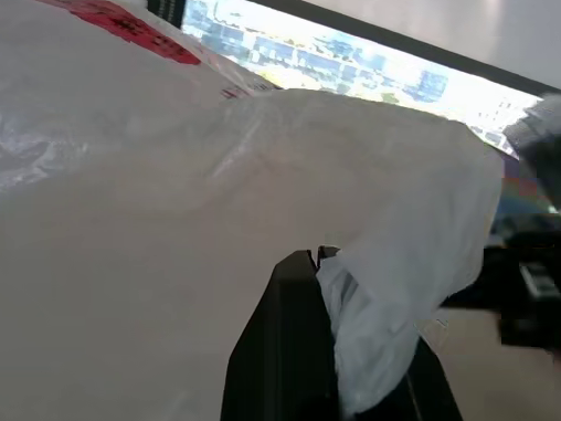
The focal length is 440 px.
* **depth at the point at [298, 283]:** 0.072 m
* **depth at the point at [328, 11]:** 0.857 m
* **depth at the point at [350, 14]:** 0.857 m
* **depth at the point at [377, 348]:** 0.062 m
